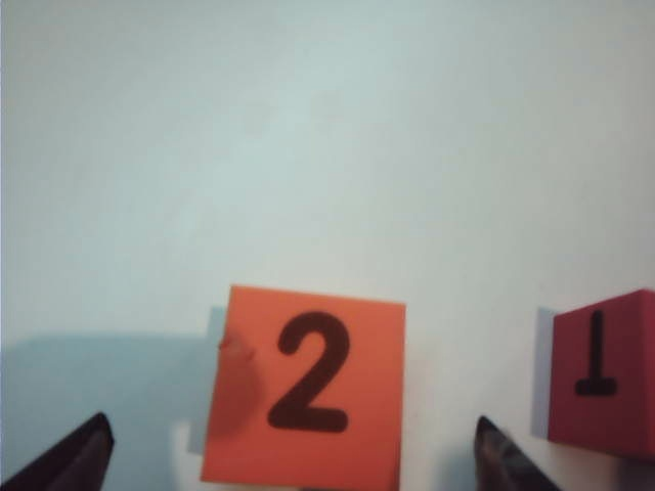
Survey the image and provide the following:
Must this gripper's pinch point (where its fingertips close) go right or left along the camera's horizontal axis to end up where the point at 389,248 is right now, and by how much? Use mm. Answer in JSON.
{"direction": "right", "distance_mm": 32}

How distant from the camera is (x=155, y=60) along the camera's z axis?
208 millimetres

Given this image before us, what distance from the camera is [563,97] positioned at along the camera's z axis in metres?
0.235

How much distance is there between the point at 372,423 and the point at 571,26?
0.243 m

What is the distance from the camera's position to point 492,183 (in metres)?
0.212

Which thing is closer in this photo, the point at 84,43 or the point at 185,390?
the point at 185,390

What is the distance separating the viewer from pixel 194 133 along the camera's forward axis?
0.652 feet

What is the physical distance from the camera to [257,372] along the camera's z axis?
121 mm

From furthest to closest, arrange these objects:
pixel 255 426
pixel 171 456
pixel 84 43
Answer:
pixel 84 43 → pixel 171 456 → pixel 255 426

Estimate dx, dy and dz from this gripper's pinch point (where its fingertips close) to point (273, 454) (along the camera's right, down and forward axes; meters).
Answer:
(-0.006, 0.014, 0.020)

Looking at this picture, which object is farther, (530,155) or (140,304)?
(530,155)

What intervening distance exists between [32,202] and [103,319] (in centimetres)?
5.5

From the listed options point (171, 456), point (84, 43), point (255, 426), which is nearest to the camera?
point (255, 426)

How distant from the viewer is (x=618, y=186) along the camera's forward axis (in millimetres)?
222

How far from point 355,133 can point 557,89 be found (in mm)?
110

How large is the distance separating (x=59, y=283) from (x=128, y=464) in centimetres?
6.9

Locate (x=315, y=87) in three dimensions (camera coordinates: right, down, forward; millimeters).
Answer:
(-10, -74, 216)

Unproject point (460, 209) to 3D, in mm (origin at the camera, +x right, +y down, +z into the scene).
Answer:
(55, -17, 205)

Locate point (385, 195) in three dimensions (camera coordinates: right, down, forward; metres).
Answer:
(0.021, -0.022, 0.202)

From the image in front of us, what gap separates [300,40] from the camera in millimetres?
223

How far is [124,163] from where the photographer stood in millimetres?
189

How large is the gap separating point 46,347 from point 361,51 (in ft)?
0.603

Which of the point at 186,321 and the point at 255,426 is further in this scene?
the point at 186,321

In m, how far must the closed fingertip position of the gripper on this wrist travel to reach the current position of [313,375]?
0.029

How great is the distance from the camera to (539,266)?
201mm

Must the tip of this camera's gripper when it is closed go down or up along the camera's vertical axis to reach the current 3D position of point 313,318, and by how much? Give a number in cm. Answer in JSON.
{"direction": "up", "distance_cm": 1.8}

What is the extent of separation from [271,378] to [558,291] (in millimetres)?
137
